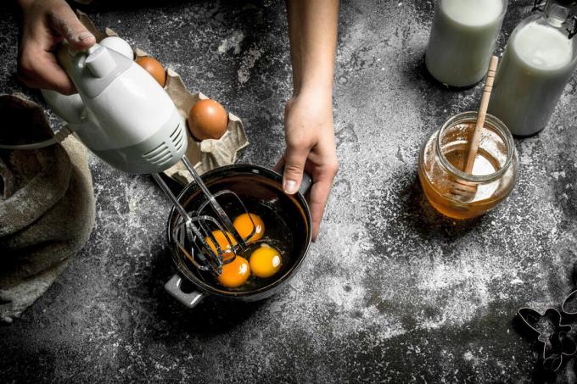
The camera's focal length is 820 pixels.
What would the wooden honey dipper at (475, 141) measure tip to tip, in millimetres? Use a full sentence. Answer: The span of the wooden honey dipper at (475, 141) along its longest direction is 162 mm.
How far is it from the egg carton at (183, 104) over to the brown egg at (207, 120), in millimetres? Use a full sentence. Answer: distance from the egg carton at (183, 104) to the brown egg at (207, 120) is roughly 71 mm
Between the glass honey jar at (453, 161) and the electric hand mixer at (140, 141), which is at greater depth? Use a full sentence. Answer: Between the glass honey jar at (453, 161) and the electric hand mixer at (140, 141), the greater distance from the camera belongs to the glass honey jar.
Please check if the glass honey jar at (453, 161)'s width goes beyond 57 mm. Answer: yes
